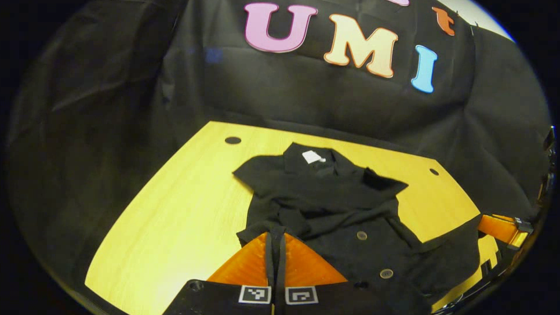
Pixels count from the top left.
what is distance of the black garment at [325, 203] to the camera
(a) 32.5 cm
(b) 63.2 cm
(a)
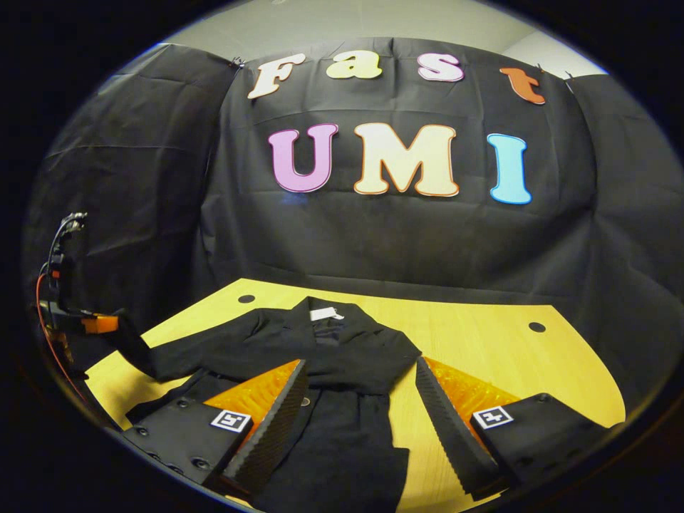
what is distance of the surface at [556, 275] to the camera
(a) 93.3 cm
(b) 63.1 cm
(b)
